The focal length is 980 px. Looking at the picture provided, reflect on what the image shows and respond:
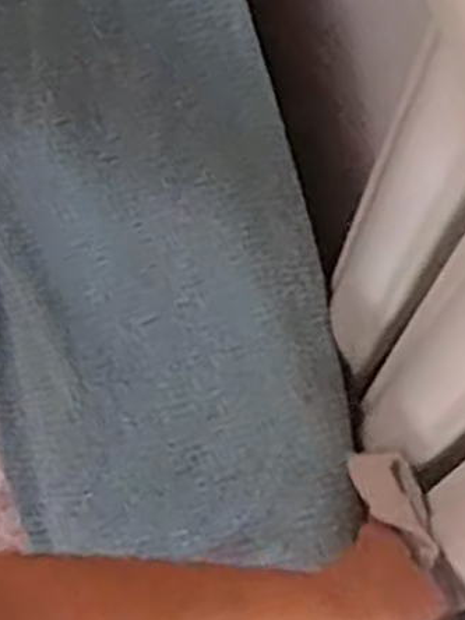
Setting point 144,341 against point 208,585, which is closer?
point 208,585

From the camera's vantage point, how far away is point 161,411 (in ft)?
2.176

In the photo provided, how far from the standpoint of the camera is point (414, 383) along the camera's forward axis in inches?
22.49

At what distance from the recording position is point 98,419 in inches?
26.10

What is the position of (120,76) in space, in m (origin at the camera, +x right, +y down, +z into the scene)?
(-0.077, -0.162, 0.675)

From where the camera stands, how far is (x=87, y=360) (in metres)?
0.678

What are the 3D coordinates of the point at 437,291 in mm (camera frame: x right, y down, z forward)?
(104, -10, 501)

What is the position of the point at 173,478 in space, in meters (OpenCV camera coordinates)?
(-0.039, 0.112, 0.653)

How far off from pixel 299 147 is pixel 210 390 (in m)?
0.415

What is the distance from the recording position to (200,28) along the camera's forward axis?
68.1 cm

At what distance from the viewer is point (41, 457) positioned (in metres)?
0.674

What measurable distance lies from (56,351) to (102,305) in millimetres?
46

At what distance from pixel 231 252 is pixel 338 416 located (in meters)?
0.137

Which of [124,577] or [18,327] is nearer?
[124,577]

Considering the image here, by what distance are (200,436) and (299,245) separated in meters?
0.152

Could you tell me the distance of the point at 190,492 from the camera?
65.2 cm

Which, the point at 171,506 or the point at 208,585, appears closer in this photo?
the point at 208,585

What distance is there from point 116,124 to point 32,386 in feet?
0.629

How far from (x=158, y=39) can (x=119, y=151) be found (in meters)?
0.082

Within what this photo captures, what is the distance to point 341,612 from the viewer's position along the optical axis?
0.481m

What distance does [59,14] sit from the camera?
2.161ft
